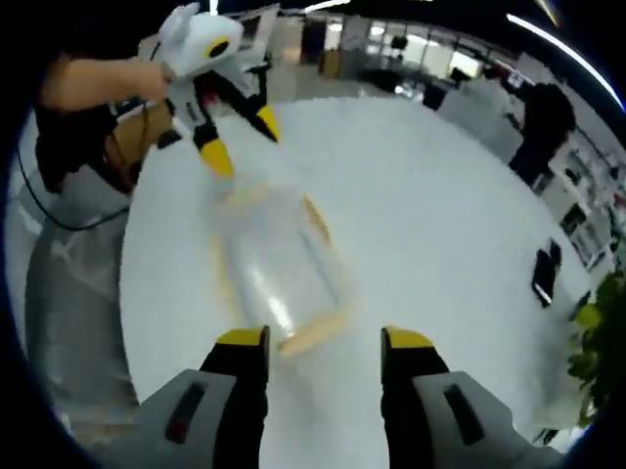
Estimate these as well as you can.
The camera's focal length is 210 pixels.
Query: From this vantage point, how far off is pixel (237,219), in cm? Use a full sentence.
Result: Pixel (237,219) sits 29.7 cm from the camera.
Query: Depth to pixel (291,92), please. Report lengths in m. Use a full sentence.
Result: The camera sees pixel (291,92) at a depth of 2.945 m.
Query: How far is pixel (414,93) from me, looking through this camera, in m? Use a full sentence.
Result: Measured from the camera, pixel (414,93) is 3.327 m away.
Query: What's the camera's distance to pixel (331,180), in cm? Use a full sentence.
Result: Measured from the camera, pixel (331,180) is 35.8 cm away.
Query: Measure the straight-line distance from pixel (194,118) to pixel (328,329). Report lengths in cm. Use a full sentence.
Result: The straight-line distance between pixel (194,118) and pixel (328,329) is 26.6 cm.
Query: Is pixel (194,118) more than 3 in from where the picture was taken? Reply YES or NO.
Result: YES
